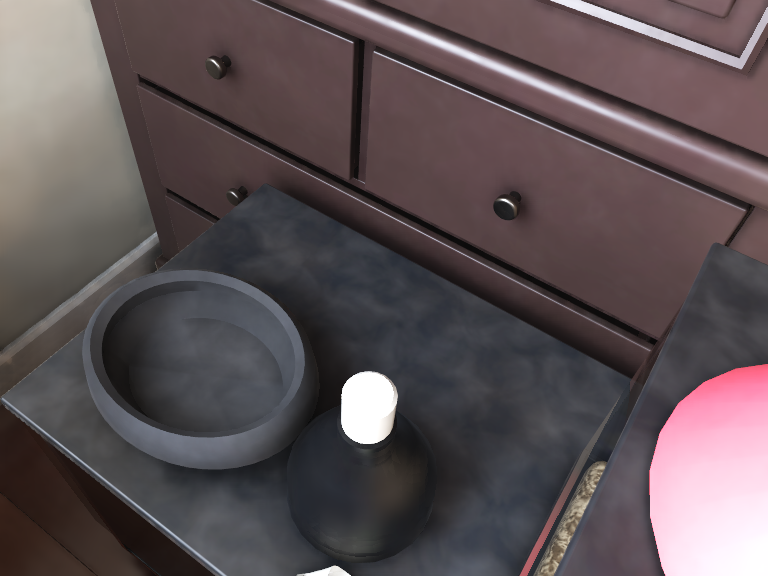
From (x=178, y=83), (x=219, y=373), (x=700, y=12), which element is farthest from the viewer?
(x=178, y=83)

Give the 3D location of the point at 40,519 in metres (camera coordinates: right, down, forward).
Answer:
(-0.557, 0.376, 1.067)

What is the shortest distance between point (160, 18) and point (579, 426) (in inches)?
27.73

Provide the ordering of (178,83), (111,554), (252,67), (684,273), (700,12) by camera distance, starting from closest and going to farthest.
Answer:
(700,12)
(684,273)
(252,67)
(178,83)
(111,554)

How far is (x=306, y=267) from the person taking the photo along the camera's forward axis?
0.79m

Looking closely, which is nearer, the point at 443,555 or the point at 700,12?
the point at 700,12

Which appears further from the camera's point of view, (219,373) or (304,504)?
(219,373)

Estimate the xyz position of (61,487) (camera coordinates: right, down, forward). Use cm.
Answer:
(-54.0, 33.4, 110.3)

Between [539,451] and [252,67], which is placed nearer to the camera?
[539,451]

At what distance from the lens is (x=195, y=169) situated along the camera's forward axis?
102.1cm

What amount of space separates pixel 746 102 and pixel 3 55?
909 millimetres

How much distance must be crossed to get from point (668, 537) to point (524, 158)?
1.426 ft

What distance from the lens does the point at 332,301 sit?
76.3 cm

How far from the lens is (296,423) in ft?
2.00

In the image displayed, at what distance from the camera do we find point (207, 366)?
682 mm

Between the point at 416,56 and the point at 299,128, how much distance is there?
23.4 cm

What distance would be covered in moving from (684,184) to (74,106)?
90.3 centimetres

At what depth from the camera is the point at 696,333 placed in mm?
373

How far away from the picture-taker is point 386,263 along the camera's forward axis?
2.645ft

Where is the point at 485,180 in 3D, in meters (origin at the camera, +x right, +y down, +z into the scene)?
(0.108, -0.114, 0.699)

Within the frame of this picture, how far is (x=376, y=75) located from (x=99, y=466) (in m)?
0.48

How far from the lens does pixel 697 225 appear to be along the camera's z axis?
0.59m

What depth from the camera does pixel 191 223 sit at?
114.3cm
